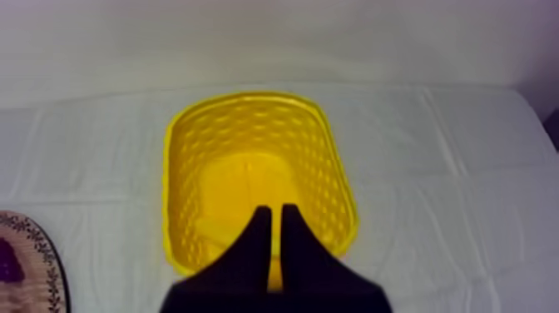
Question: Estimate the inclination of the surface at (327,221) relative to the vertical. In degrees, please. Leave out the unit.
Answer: 16

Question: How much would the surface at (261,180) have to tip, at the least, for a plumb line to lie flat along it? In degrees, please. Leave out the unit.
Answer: 89

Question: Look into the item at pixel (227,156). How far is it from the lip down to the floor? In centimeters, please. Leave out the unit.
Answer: 10.6

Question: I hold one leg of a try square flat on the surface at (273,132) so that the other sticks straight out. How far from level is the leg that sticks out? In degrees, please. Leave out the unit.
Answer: 9

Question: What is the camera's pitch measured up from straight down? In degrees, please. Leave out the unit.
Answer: 34

